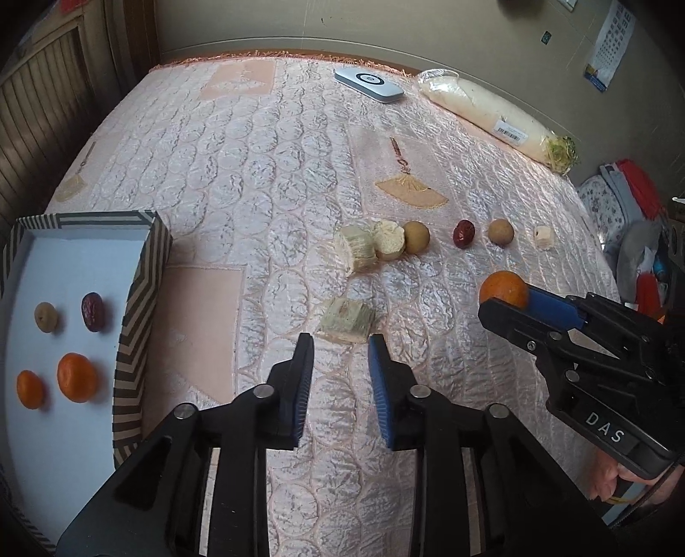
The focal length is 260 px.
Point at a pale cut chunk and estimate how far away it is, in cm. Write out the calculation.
Position in the image: (347, 320)
Edges: (322, 316), (372, 326)
Size in the image = √((372 - 322)² + (326 - 316)²) = 51 px
Real size ≈ 3.3 cm
Distance = focal length × real size / size in the image = 260 × 3.3 / 51 = 16.8 cm
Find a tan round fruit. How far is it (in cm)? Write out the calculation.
Position in the image: (415, 237)
Edges: (415, 220), (418, 254)
Size in the image = √((418 - 415)² + (254 - 220)²) = 34 px
Real size ≈ 2.6 cm
Distance = focal length × real size / size in the image = 260 × 2.6 / 34 = 19.9 cm
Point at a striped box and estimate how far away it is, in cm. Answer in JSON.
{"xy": [135, 300], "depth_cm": 12.0}
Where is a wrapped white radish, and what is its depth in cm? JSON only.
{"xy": [497, 118], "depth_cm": 29.2}
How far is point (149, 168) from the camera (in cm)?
19.5
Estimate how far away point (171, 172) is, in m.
0.197
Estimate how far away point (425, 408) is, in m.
0.068
